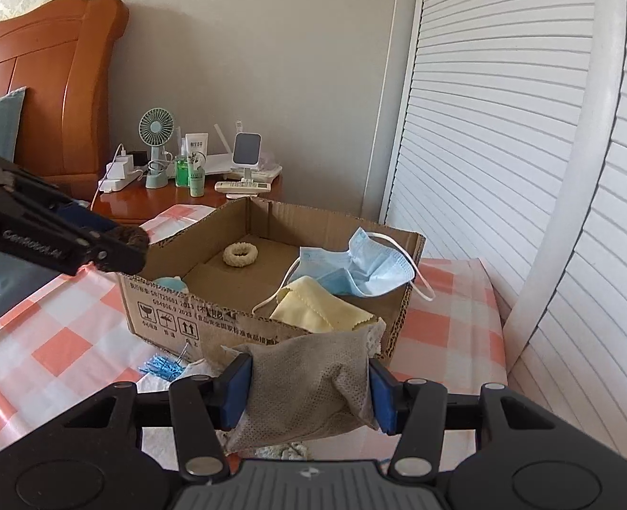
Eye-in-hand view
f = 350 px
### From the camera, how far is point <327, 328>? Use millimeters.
318 mm

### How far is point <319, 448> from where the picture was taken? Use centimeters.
24.1 cm

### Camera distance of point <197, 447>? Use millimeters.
59 mm

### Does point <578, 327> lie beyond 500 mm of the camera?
nope

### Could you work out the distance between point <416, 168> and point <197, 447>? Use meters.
0.905 m

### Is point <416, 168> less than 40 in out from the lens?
yep

